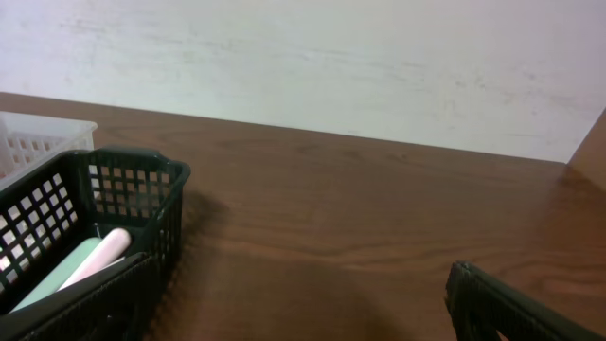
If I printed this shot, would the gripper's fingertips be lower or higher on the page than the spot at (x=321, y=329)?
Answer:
Higher.
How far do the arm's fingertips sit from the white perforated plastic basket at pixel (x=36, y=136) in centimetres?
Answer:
Roughly 38.9 cm.
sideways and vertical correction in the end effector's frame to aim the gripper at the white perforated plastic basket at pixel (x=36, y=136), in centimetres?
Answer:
Left: 29.6 cm; down: 3.7 cm.
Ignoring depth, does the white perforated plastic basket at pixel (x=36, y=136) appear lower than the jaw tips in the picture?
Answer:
No.
